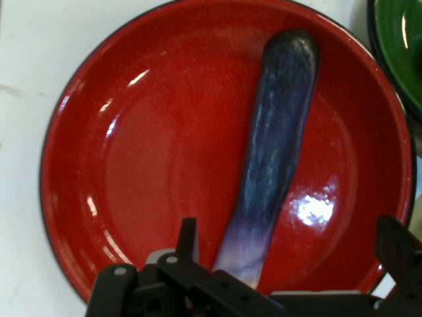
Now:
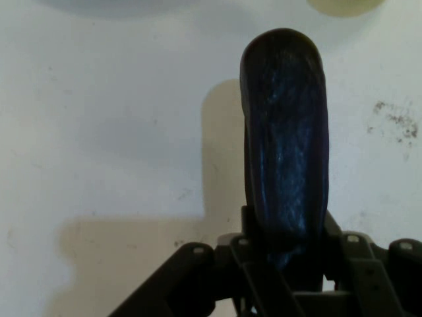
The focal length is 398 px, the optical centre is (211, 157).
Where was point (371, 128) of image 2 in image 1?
out of view
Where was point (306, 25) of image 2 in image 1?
out of view
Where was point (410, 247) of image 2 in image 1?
on the gripper
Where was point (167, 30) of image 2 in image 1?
out of view
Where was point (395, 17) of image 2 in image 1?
out of view
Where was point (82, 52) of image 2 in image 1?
out of view
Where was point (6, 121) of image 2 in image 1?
out of view
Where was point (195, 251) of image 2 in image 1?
on the gripper
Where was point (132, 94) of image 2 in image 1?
out of view
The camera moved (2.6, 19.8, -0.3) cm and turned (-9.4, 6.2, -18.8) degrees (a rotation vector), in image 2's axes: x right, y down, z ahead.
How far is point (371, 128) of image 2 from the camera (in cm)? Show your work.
Match in image 1: out of view, so can't triangulate
Depth ≈ 27.3 cm
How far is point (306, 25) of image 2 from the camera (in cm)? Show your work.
Match in image 1: out of view, so can't triangulate
Depth ≈ 27.9 cm
